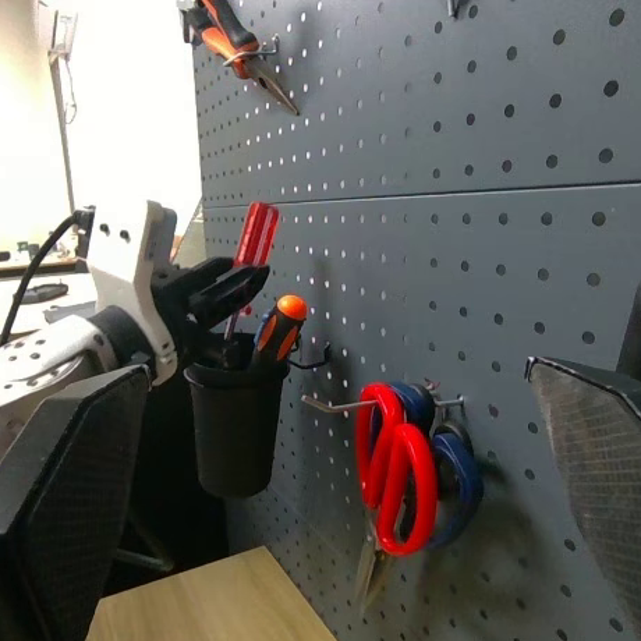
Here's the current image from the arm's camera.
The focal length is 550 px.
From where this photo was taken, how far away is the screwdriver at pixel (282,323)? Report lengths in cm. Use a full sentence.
The screwdriver at pixel (282,323) has a depth from the camera of 37.7 cm.
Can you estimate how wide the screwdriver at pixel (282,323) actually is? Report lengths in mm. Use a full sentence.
Measured across, the screwdriver at pixel (282,323) comes to 27 mm.
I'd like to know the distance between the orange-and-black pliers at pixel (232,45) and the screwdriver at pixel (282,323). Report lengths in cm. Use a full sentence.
The real-world distance between the orange-and-black pliers at pixel (232,45) and the screwdriver at pixel (282,323) is approximately 22.7 cm.
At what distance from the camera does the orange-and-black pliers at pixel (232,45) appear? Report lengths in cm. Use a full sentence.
From where the picture was taken, the orange-and-black pliers at pixel (232,45) is about 42.1 cm away.
